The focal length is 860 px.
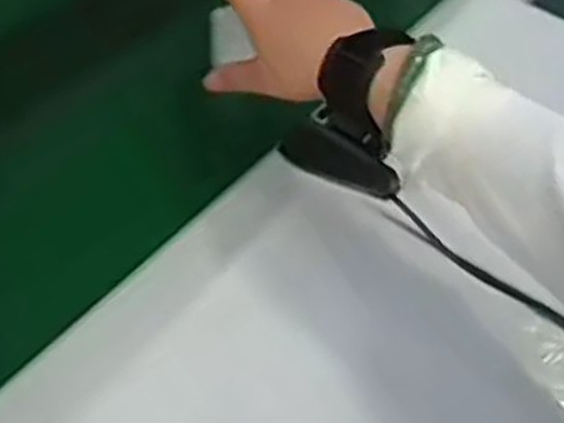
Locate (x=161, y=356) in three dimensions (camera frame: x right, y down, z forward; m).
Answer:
(-0.068, 0.082, 0.496)

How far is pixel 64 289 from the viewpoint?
859mm

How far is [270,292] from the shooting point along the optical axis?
0.507 metres

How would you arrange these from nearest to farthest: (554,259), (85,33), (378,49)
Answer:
1. (554,259)
2. (378,49)
3. (85,33)

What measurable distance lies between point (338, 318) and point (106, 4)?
17.55 inches

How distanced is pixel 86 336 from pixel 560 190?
0.271 m

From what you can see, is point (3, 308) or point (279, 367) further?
point (3, 308)

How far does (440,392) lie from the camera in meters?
0.489

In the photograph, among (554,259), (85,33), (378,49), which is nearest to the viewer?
(554,259)

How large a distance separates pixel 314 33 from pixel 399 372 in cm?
20.6

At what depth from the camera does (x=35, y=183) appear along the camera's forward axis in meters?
0.842

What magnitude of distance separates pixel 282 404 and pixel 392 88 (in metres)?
0.187

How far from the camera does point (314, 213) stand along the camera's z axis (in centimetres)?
51.4

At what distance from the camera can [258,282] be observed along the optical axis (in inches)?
20.01

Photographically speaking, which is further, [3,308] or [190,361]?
[3,308]

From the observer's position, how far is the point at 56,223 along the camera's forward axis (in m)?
0.853

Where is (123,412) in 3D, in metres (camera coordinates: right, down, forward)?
(-0.087, 0.110, 0.482)

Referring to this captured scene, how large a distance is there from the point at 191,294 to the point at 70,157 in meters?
0.384

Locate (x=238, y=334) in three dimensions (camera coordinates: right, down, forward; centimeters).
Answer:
(-2.5, 7.1, 50.3)

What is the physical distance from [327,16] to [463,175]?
0.495 feet

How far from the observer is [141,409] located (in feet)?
1.590

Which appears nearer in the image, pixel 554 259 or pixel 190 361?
pixel 554 259

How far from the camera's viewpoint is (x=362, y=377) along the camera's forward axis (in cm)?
49.6
